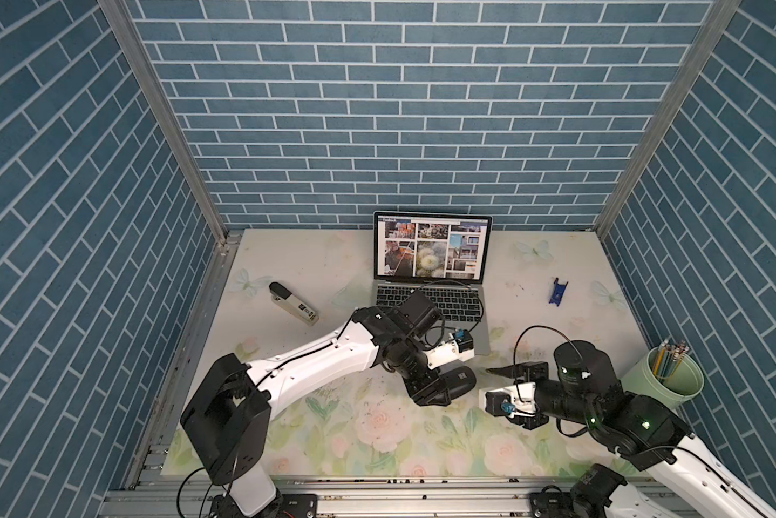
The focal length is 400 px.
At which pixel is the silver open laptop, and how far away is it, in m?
(448, 252), 1.048 m
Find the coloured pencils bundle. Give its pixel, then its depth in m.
(669, 355), 0.782 m
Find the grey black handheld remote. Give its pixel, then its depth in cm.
(280, 294), 102.6 cm
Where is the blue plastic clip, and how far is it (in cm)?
(559, 288), 108.3 cm
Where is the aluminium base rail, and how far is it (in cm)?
(352, 511), 77.0 cm
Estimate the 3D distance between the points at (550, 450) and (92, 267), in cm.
96.8
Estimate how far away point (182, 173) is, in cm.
105.8
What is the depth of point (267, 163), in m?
1.076
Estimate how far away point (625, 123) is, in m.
0.995
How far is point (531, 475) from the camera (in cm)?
80.3
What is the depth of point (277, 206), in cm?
118.9
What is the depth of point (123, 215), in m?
0.815
